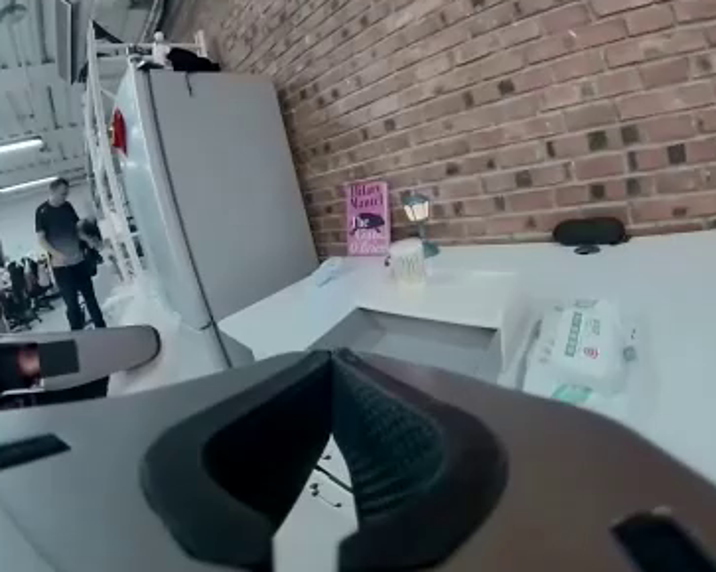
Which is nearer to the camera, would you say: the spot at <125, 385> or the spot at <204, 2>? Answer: The spot at <125, 385>
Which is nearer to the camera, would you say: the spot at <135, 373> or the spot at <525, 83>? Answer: The spot at <135, 373>
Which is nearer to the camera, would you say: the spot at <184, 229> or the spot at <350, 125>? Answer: The spot at <184, 229>
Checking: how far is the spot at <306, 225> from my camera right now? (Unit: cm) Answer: 116.1 centimeters
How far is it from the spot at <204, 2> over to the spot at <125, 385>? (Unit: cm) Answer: 205.4 centimeters
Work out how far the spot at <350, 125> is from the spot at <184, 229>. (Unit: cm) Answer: 64.7 centimeters
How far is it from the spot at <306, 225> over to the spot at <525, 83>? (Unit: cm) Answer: 89.4 centimeters
